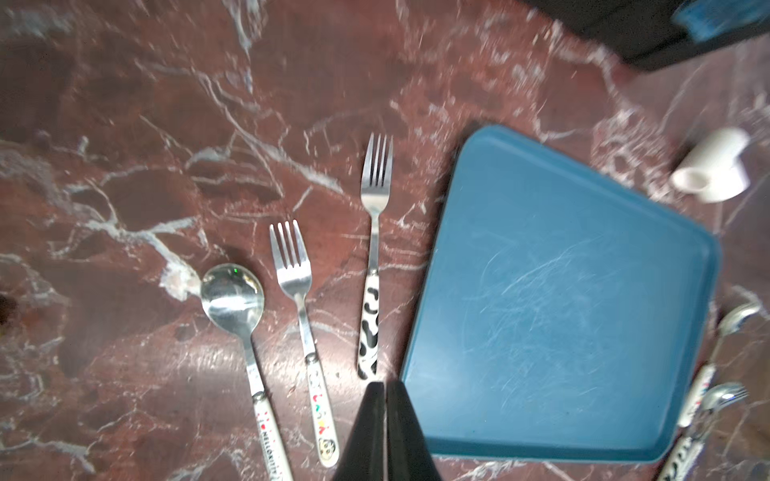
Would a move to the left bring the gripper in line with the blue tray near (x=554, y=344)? No
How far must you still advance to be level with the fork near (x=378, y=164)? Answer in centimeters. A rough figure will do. 15 cm
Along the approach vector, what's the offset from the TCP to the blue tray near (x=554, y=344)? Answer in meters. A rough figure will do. 0.13 m
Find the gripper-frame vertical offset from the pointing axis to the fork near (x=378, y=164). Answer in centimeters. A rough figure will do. Up: 4 cm
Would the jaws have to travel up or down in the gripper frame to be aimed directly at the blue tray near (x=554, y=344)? Down
